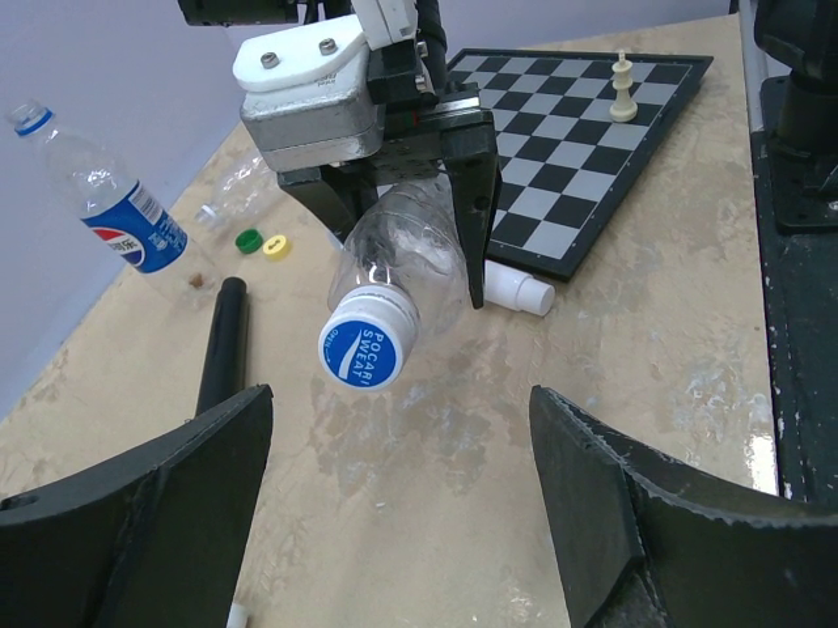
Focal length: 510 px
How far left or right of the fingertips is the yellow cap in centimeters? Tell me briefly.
From here, 15.2 centimeters to the left.
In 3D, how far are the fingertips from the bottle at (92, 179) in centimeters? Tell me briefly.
Around 42.4 centimeters, I'd say.
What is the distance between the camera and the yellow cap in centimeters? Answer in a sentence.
The camera is 55.7 centimeters from the yellow cap.
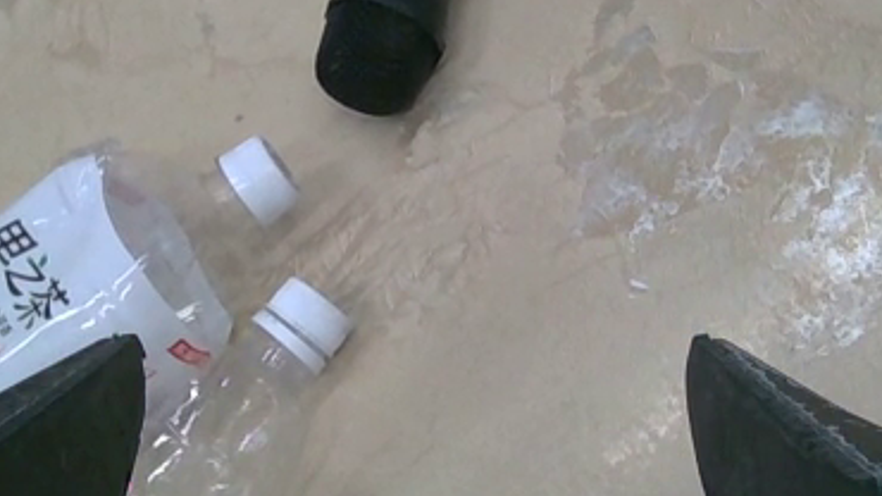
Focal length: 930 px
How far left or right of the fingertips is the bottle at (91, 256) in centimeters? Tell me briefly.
From here, 11.4 centimeters to the left.
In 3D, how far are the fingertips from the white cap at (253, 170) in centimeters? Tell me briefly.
Around 19.8 centimeters, I'd say.
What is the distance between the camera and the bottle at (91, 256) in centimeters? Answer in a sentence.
The camera is 30.8 centimeters from the bottle at (91, 256).
